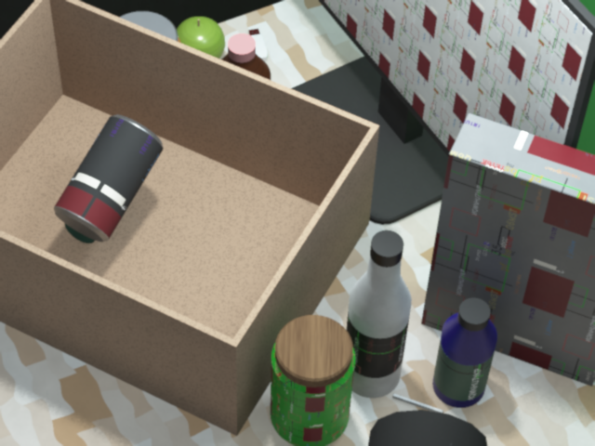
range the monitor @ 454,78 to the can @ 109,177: 0.37 m
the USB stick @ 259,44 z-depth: 1.89 m
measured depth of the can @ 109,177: 1.64 m
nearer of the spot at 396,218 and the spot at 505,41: The spot at 505,41
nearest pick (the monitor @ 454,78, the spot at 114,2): The monitor @ 454,78
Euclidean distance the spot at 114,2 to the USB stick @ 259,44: 0.35 m
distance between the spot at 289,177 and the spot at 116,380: 0.30 m
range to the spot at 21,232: 1.73 m
